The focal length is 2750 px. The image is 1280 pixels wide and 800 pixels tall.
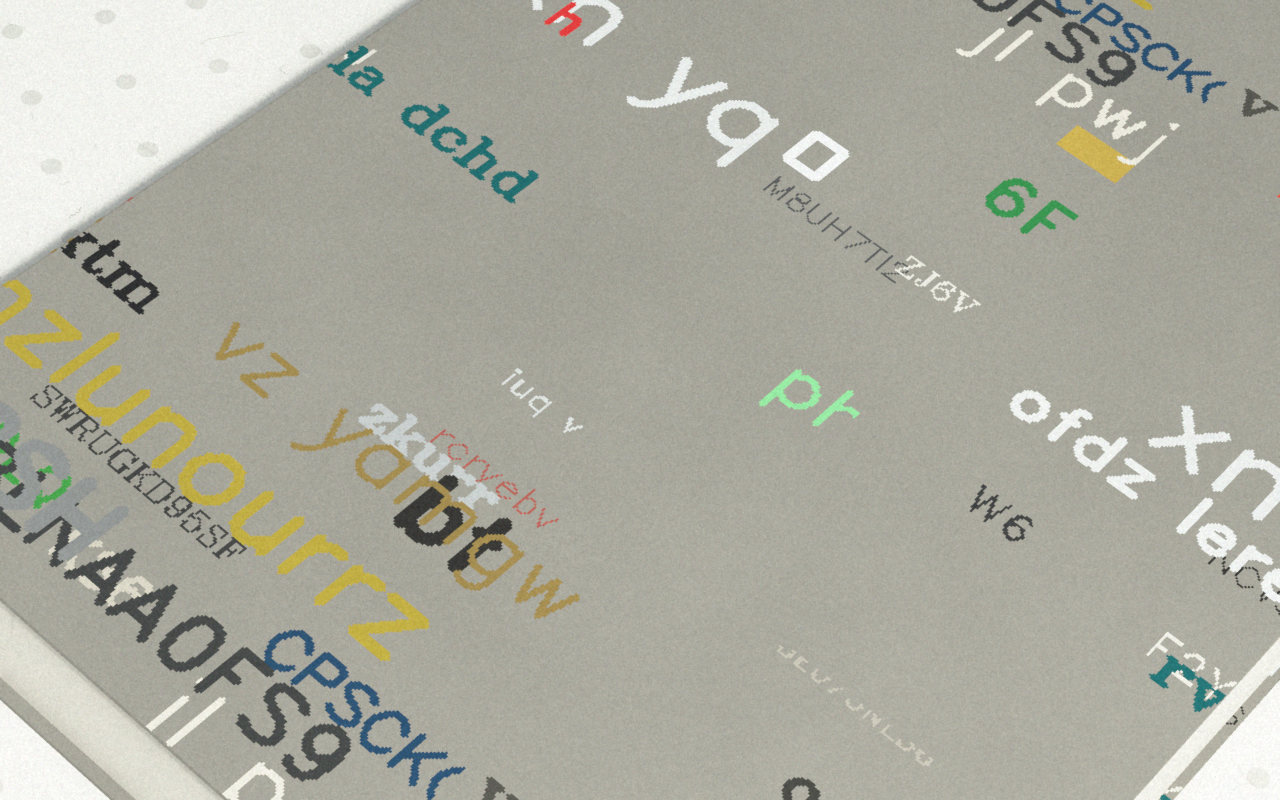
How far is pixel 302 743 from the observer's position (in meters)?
0.34

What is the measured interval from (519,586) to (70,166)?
12.0 cm

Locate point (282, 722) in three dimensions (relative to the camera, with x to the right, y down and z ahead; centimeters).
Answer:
(-4.4, 4.0, 33.9)

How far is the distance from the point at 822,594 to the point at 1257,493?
6.5 centimetres

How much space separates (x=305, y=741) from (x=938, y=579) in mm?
86

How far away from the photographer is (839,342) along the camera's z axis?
0.39 metres

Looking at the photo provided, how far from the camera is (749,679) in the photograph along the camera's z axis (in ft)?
1.15

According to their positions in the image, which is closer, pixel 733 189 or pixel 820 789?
pixel 820 789

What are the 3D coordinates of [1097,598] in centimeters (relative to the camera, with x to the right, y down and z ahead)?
(6.1, 2.6, 36.4)

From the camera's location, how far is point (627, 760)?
341mm

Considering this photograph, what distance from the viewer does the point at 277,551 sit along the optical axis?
355 mm

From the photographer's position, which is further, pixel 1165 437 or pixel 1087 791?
pixel 1165 437

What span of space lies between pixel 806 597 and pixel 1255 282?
9.1 cm

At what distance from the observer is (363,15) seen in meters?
0.46

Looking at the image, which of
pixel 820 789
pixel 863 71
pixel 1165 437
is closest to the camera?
pixel 820 789

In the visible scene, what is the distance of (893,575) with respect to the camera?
1.191ft

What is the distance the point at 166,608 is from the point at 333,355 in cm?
4.6

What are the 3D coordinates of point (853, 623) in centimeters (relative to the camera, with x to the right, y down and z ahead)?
(2.8, 2.9, 35.8)

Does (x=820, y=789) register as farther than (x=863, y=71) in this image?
No

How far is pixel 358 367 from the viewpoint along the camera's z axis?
0.38m

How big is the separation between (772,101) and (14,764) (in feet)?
0.48

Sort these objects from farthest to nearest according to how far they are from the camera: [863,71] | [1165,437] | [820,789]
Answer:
[863,71] > [1165,437] > [820,789]

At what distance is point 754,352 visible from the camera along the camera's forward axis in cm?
38.4
